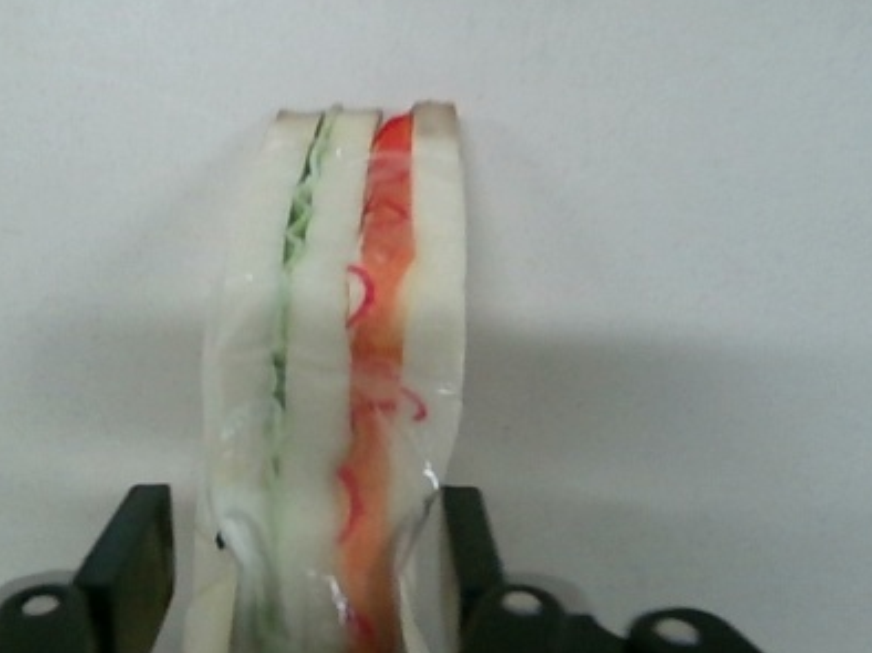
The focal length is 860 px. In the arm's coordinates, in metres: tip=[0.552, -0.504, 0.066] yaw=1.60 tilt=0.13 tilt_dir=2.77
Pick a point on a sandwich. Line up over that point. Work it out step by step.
Sandwich: at (337, 372)
Going straight down, the gripper lands at: (309, 525)
Offset right in the image ≈ 0.005 m
Offset up in the image ≈ 0.030 m
Image right, in the arm's axes = (cos(yaw), sin(yaw)) = (cos(1.60), sin(1.60)) = (-0.029, 1.000)
Image up, in the arm's axes = (-sin(yaw), cos(yaw)) = (-1.000, -0.029)
Move = offset right × image right + offset up × image up = 0.005 × (-0.029, 1.000) + 0.030 × (-1.000, -0.029) = (-0.030, 0.004) m
New position = tip + move = (0.552, -0.504) + (-0.030, 0.004) = (0.522, -0.500) m
Length of the move = √((-0.030)² + 0.004²) = 0.030 m
Lined up before the move (within 0.02 m)? 0.030 ≥ 0.02, so no
